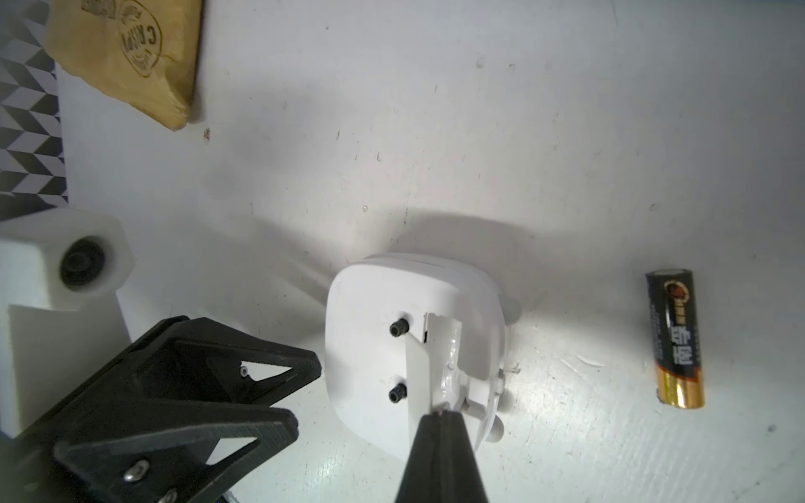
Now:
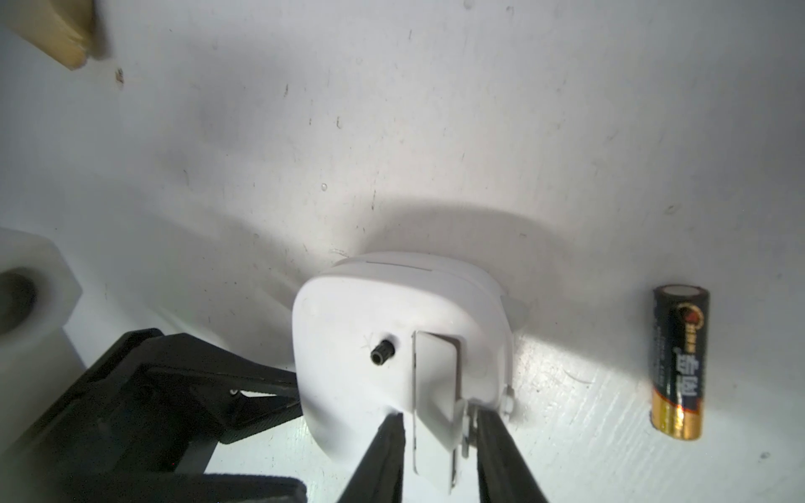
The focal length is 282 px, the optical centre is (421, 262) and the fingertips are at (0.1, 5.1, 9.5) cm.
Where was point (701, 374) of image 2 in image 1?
[694, 344]
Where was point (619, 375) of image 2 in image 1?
[627, 357]
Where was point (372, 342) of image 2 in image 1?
[391, 319]
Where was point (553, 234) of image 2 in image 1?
[556, 234]
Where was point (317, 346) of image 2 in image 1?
[346, 321]
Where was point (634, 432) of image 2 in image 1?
[646, 412]
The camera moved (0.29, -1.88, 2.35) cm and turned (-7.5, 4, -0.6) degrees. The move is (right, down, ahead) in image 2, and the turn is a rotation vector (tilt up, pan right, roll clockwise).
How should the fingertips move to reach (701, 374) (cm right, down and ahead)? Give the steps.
Match in image 1: (694, 344)
Lens distortion: small
With the camera's turn undone = (694, 344) rotated by (7.5, -4, 0.6) degrees = (651, 304)
Disparity in y = 304 − 374 = -70 px
Pixels from centre = 304 − 262 = 42 px
Depth = (focal length × move down − pixels from centre × move ahead) / disparity = (282 × (-1.88) − 42 × 2.35) / (-70) = (-530.16 − 98.7) / (-70) = -628.86 / (-70) = 9.0 cm
Right of the camera ≈ 8.9 cm
Down from the camera ≈ 3.3 cm
Offset = (right, down, depth) − fingertips = (8.9, 3.3, 9.0) − (0.1, 5.1, 9.5) = (8.8, -1.8, -0.5) cm
Would the fingertips close on that exact spot? no
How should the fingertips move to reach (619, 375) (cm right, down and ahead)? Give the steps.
Match in image 1: (627, 357)
Lens distortion: small
With the camera's turn undone = (627, 357) rotated by (7.5, -4, 0.6) degrees = (591, 316)
Disparity in y = 316 − 375 = -59 px
Pixels from centre = 316 − 262 = 54 px
Depth = (focal length × move down − pixels from centre × move ahead) / disparity = (282 × (-1.88) − 54 × 2.35) / (-59) = (-530.16 − 126.9) / (-59) = -657.06 / (-59) = 11.1 cm
Right of the camera ≈ 7.8 cm
Down from the camera ≈ 4.2 cm
Offset = (right, down, depth) − fingertips = (7.8, 4.2, 11.1) − (0.1, 5.1, 9.5) = (7.7, -0.9, 1.6) cm
Would the fingertips close on that exact spot? no
